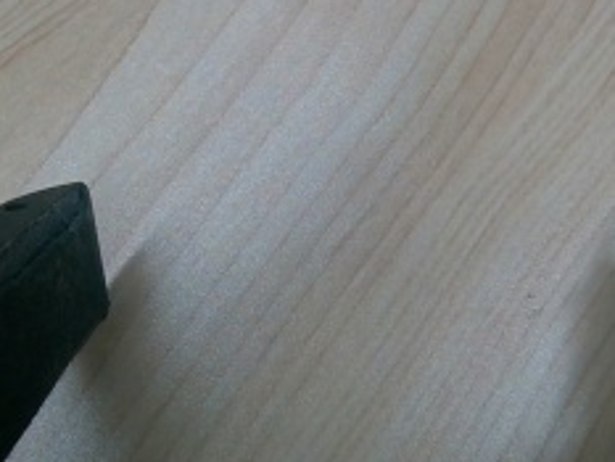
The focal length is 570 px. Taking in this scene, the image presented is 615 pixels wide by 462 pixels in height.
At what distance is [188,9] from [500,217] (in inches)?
2.99

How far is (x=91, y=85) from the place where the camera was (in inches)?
4.46

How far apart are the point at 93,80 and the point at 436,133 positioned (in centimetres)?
6.8

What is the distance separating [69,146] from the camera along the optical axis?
0.11 meters

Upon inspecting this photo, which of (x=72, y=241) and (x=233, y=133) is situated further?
(x=233, y=133)

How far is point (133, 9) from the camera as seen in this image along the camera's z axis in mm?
120

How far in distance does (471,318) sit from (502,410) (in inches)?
0.59

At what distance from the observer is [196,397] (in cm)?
9.0

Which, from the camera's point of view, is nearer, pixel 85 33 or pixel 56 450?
pixel 56 450

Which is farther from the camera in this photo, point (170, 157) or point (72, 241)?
point (170, 157)

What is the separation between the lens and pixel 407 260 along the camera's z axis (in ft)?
0.32

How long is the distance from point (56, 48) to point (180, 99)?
1.14 inches

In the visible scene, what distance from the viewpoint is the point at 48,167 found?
4.21 inches

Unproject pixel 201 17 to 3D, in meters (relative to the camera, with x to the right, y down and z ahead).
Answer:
(-0.022, -0.044, 0.118)

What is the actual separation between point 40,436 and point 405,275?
62mm

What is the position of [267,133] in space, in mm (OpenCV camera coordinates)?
(-7, -18, 107)

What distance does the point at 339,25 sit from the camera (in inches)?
4.58

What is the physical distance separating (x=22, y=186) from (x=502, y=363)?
89mm

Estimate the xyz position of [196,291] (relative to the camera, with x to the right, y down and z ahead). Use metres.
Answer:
(-0.018, 0.010, 0.097)

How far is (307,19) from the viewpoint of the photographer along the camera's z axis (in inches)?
4.61

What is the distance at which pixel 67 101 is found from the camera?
0.368 feet
